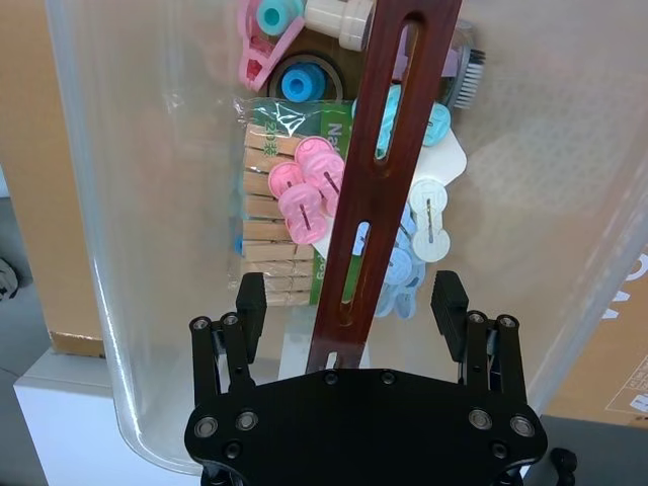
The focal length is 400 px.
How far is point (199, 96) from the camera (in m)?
0.24
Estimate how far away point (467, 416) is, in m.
0.11
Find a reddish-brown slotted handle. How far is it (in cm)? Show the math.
Location: (392, 152)
Edges: (343, 175), (407, 192)
Size in pixels = √((407 − 343)² + (192 − 175)²) = 66 px
True size ≈ 1.7 cm
Distance = focal length × true size ÷ size in pixels = 400 × 1.7 ÷ 66 = 10.3 cm
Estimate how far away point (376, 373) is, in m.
0.12
